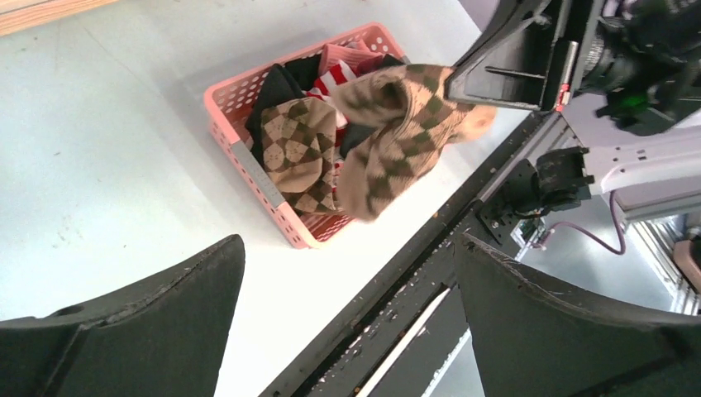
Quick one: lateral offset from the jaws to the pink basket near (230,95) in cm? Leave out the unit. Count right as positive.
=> -13.7
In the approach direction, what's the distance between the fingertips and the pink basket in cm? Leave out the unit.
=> 26.7
